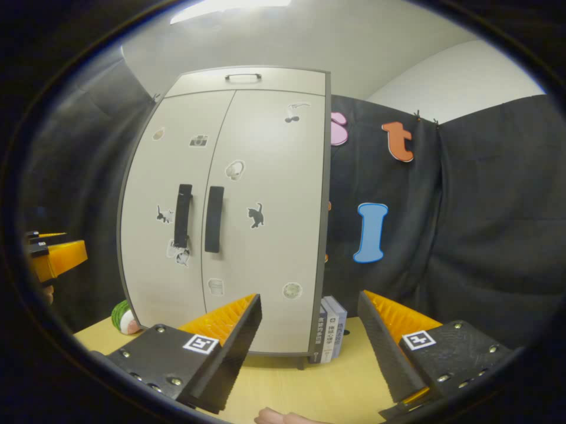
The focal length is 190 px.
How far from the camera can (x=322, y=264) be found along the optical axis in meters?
0.42

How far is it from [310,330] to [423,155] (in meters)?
1.04

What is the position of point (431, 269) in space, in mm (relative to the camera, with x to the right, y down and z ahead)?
(784, 351, 733)

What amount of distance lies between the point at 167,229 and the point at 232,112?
1.325ft

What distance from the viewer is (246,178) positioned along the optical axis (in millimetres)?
443

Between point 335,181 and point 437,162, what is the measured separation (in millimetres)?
626

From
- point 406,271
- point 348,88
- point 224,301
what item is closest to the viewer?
point 224,301

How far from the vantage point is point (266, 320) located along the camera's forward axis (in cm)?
41.4

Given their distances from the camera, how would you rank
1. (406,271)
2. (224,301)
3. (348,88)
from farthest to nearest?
(348,88) > (406,271) > (224,301)

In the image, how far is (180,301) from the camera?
0.43 m

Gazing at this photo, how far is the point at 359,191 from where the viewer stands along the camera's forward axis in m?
0.84

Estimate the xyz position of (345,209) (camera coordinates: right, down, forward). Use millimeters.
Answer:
(287, -12, 840)

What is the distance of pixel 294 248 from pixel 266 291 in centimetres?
14.3

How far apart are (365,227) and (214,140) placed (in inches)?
29.53

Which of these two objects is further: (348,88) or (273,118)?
(348,88)

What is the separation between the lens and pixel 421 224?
75.5cm

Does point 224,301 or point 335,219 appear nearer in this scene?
point 224,301

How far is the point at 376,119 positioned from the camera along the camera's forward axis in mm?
845

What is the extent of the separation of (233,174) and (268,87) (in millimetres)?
339

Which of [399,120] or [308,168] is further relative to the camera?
[399,120]

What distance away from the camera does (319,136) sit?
44.7 centimetres

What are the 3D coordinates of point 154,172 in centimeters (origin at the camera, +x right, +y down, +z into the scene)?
(-37.8, -12.9, 44.5)

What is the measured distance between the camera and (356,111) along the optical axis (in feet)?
2.80
